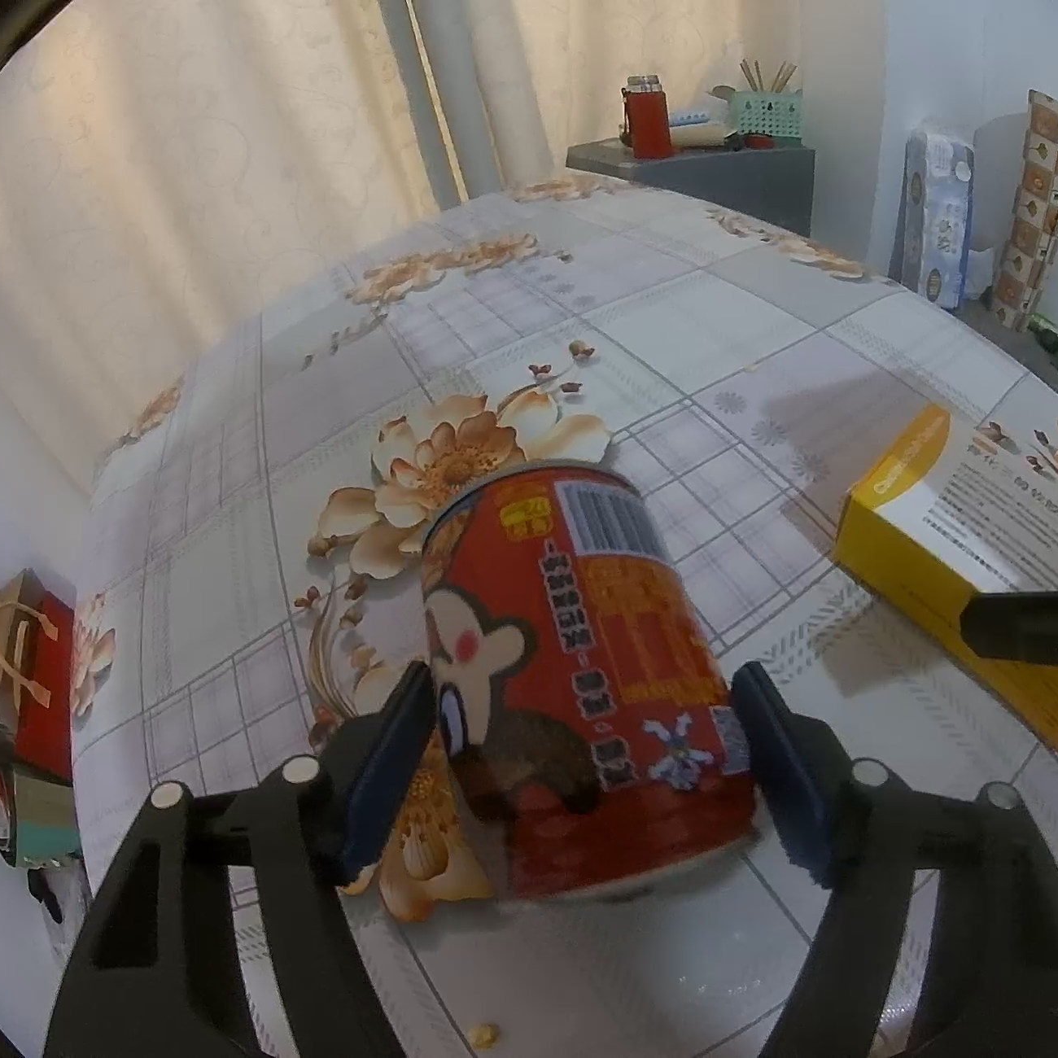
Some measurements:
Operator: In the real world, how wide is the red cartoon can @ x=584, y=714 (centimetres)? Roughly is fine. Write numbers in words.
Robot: Six centimetres.
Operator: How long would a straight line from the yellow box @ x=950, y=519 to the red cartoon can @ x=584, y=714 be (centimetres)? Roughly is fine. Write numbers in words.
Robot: Thirteen centimetres.
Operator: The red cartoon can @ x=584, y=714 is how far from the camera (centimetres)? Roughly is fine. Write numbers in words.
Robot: Eight centimetres.
